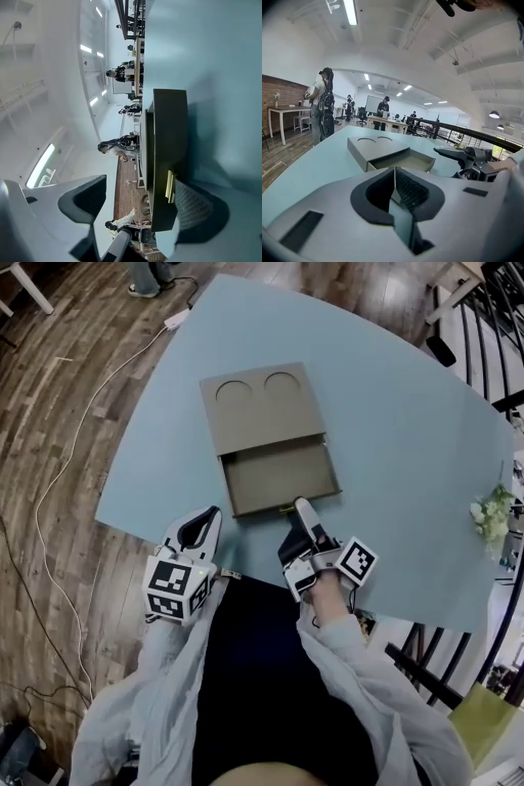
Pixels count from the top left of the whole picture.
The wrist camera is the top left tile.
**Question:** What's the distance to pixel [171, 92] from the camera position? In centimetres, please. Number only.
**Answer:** 9.1

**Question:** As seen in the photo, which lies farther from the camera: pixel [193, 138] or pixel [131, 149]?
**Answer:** pixel [131, 149]

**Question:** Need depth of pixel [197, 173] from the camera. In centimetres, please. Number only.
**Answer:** 9.2

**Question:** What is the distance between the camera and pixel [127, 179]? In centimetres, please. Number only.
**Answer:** 280.1

